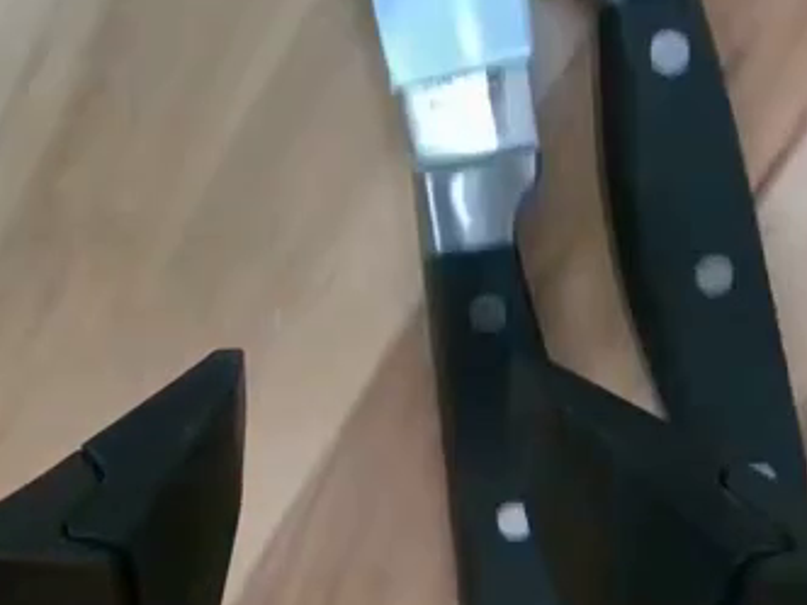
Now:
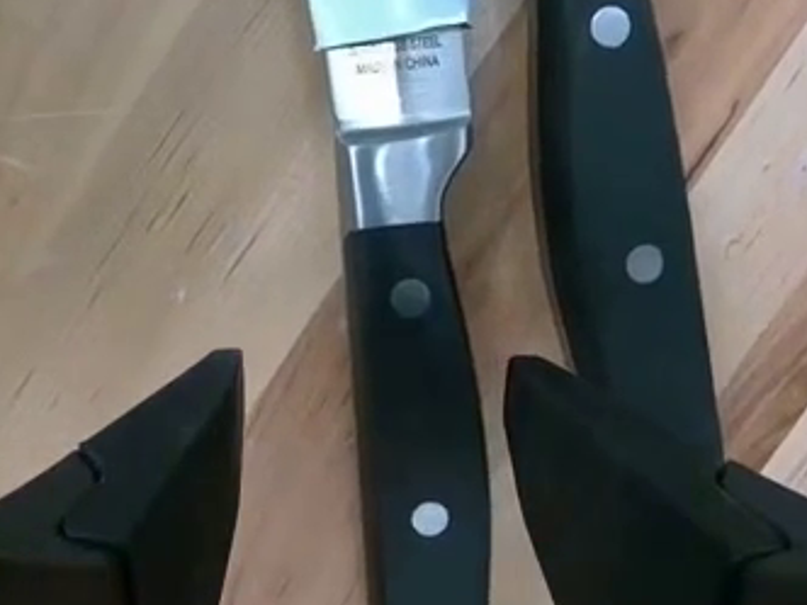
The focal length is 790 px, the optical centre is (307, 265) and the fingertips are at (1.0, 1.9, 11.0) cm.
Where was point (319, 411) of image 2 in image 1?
[409, 421]
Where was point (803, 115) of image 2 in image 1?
out of view
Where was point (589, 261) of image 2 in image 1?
[658, 275]
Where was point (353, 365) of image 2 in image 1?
[437, 377]
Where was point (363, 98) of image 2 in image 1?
[436, 131]
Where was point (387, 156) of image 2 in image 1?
[461, 184]
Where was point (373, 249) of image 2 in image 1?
[450, 269]
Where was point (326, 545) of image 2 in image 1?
[419, 548]
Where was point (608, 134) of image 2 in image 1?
[673, 155]
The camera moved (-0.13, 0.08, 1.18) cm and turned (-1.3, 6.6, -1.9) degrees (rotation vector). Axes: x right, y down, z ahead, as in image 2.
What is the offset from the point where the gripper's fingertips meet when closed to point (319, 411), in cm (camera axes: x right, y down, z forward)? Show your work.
In image 1: (409, 421)
Lens distortion: small
With the camera's turn undone = (409, 421) rotated by (1.3, -6.6, 1.9) degrees = (312, 403)
Disparity in y = 403 − 411 = -8 px, too small to triangulate
Depth by eye ≈ 13.7 cm
Right of the camera = (x − centre x) × depth / focal length = (319 − 307) × 13.7 / 790 = 0.2 cm
Down from the camera = (y − centre y) × depth / focal length = (411 − 265) × 13.7 / 790 = 2.5 cm
Offset = (right, down, depth) − fingertips = (0.2, 2.5, 13.7) − (1.0, 1.9, 11.0) = (-0.8, 0.6, 2.7) cm
Would the fingertips close on that exact spot? no
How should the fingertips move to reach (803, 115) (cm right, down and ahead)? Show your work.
In image 1: out of view, so can't triangulate
Depth by eye ≈ 13.7 cm
Right of the camera = (x − centre x) × depth / focal length = (803 − 307) × 13.7 / 790 = 8.6 cm
Down from the camera = (y − centre y) × depth / focal length = (115 − 265) × 13.7 / 790 = -2.6 cm
Offset = (right, down, depth) − fingertips = (8.6, -2.6, 13.7) − (1.0, 1.9, 11.0) = (7.6, -4.5, 2.7) cm
Would the fingertips close on that exact spot? no
